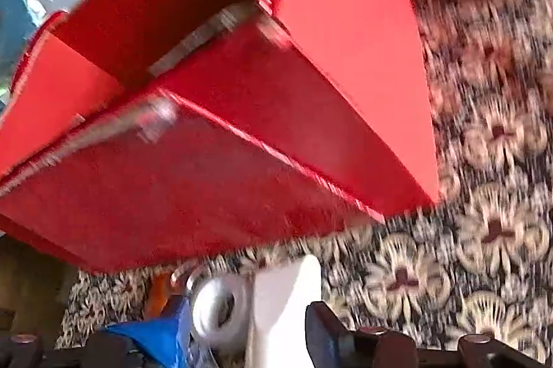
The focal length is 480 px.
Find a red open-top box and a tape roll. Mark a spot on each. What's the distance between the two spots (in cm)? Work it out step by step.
Red open-top box: pixel (236, 91), depth ≈ 15.7 cm
Tape roll: pixel (221, 300), depth ≈ 26.5 cm
Difference across the image ≈ 9.6 cm
Depth difference = 26.5 - 15.7 = 10.8 cm
Straight-line distance = √(difference across the image² + depth difference²) = √(9.6² + 10.8²) = 14.4 cm
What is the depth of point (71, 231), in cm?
29.1
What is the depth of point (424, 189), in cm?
19.5
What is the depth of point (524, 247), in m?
0.172
